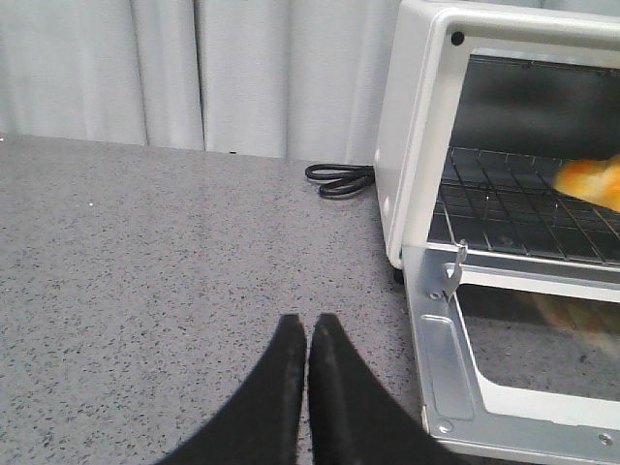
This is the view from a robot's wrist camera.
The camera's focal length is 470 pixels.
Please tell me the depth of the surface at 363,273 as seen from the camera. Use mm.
390mm.
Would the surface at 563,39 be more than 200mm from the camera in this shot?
Yes.
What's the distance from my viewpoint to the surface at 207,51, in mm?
558mm.
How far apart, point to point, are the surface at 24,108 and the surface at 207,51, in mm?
254mm.
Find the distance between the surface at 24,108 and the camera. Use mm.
608mm.
